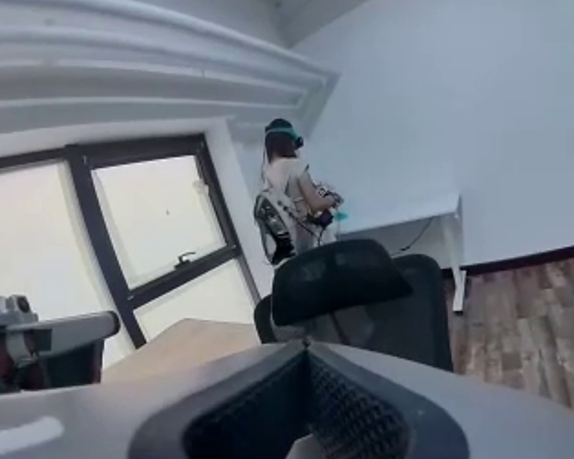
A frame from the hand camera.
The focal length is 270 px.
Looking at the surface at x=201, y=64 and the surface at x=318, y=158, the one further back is the surface at x=318, y=158.
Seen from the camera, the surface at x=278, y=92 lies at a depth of two hundred twenty-three centimetres.
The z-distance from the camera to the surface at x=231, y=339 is ninety-eight centimetres.
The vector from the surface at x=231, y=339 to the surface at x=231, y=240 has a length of one hundred eleven centimetres.
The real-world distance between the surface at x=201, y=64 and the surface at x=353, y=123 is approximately one hundred thirty-six centimetres.
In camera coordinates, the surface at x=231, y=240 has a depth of two hundred three centimetres.
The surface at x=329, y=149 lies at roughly two hundred forty-three centimetres from the camera.
